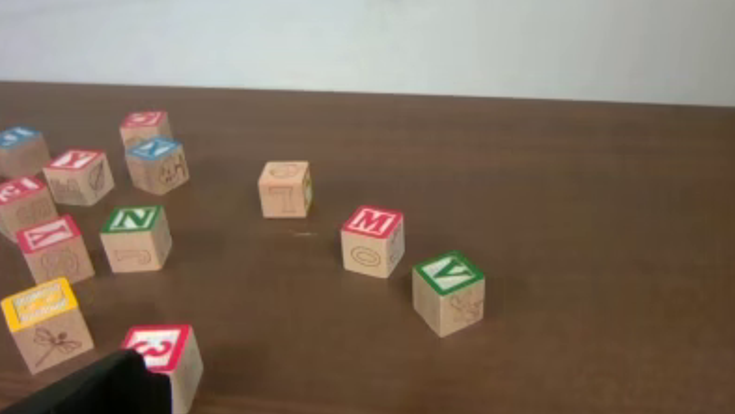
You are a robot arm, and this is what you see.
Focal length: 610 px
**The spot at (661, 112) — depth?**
about 562 millimeters

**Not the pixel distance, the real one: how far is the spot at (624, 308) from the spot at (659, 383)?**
about 56 millimeters

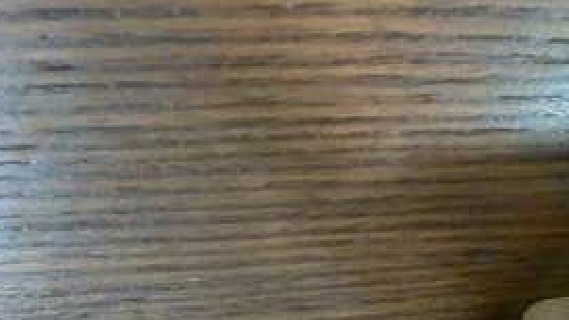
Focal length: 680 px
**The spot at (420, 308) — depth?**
about 78 millimeters

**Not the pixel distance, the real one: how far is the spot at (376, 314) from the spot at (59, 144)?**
about 38 millimeters

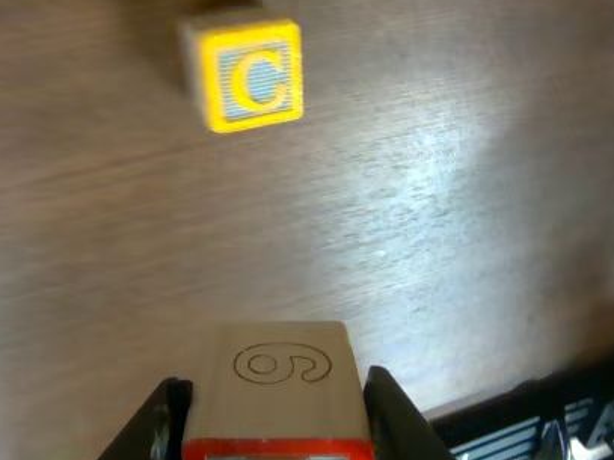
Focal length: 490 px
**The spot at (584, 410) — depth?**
about 414 millimeters

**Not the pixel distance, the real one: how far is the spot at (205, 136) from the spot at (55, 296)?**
about 92 millimeters

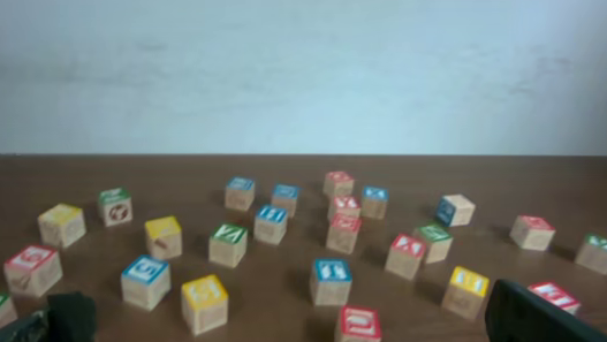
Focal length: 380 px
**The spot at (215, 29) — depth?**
about 544 millimeters

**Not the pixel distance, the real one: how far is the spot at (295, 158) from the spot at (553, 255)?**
about 391 millimeters

